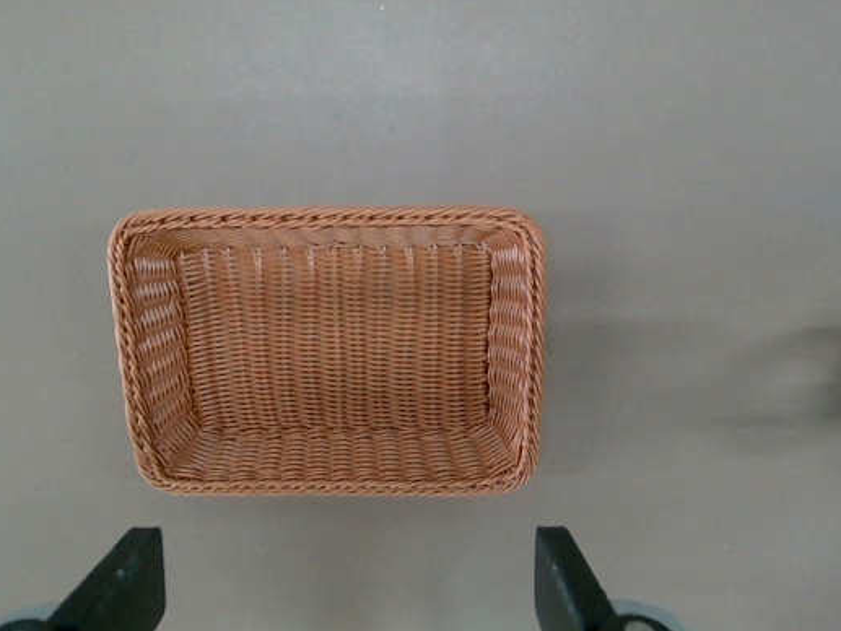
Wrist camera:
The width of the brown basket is 23.5cm.
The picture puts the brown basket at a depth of 56.3cm.
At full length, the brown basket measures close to 33.7cm.
